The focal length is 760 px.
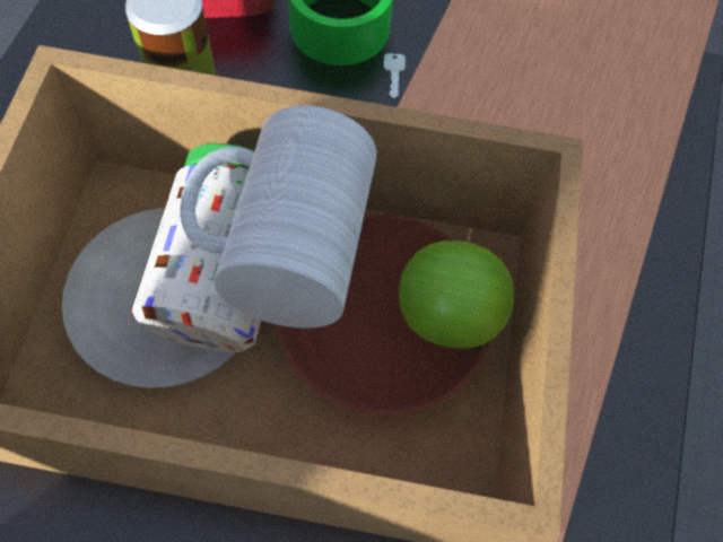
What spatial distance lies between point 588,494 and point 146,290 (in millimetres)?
331

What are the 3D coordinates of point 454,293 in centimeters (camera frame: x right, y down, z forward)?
(5.9, 1.4, 48.0)

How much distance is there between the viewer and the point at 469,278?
1.579ft

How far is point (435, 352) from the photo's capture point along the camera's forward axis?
0.558 m

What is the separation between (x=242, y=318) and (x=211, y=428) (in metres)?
0.096

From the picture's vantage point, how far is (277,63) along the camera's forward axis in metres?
0.684

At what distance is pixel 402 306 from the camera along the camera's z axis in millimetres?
509

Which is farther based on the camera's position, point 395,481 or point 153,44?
point 153,44

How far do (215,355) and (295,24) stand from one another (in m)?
0.310

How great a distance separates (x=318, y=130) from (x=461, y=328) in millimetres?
154

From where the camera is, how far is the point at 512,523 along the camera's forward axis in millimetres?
401

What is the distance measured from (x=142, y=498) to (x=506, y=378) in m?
0.269

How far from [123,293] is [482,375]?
0.903 ft

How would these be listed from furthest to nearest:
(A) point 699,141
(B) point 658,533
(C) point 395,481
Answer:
(A) point 699,141
(B) point 658,533
(C) point 395,481

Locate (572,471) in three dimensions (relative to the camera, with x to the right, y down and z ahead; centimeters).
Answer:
(14.8, 14.1, 53.4)

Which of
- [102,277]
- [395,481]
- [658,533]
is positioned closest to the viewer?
[395,481]

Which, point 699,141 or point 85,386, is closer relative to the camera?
point 85,386

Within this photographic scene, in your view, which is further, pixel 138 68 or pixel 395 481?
pixel 138 68

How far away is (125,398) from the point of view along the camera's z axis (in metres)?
0.539

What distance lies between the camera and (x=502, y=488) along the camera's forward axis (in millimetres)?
502

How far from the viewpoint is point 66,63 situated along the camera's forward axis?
1.707 feet

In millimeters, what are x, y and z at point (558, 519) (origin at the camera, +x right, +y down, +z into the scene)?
(105, 132, 402)

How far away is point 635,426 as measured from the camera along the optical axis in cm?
55.2
